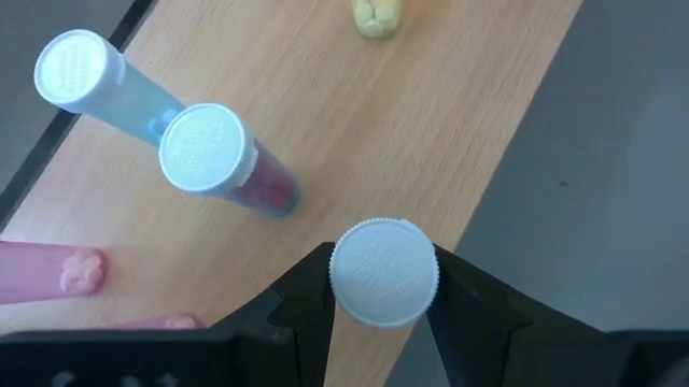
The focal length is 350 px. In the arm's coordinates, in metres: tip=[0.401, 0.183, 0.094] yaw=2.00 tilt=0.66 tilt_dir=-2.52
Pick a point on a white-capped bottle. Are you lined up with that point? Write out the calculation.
White-capped bottle: at (383, 271)
Going straight down, the gripper lands at: (379, 257)
Offset right in the image ~ 0.003 m
Offset up in the image ~ -0.006 m
Image right, in the arm's axes = (cos(yaw), sin(yaw)) = (cos(2.00), sin(2.00)) = (-0.416, 0.909)
Image up, in the arm's axes = (-sin(yaw), cos(yaw)) = (-0.909, -0.416)
Move = offset right * image right + offset up * image up = 0.003 * (-0.416, 0.909) + (-0.006) * (-0.909, -0.416) = (0.004, 0.005) m
New position = tip + move = (0.401, 0.183) + (0.004, 0.005) = (0.405, 0.188) m
Distance to move = sqrt(0.004**2 + 0.005**2) = 0.006 m
Lined up (within 0.02 m)? 0.006 < 0.02, so yes
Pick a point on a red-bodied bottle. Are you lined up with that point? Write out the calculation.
Red-bodied bottle: at (211, 156)
Going straight down, the gripper lands at: (379, 257)
Offset right in the image ~ -0.043 m
Offset up in the image ~ 0.025 m
Image right, in the arm's axes = (cos(yaw), sin(yaw)) = (cos(2.00), sin(2.00)) = (-0.416, 0.909)
Image up, in the arm's axes = (-sin(yaw), cos(yaw)) = (-0.909, -0.416)
Move = offset right * image right + offset up * image up = -0.043 * (-0.416, 0.909) + 0.025 * (-0.909, -0.416) = (-0.005, -0.049) m
New position = tip + move = (0.401, 0.183) + (-0.005, -0.049) = (0.396, 0.134) m
Distance to move = sqrt((-0.005)**2 + (-0.049)**2) = 0.049 m
Lined up (within 0.02 m)? 0.049 >= 0.02, so no
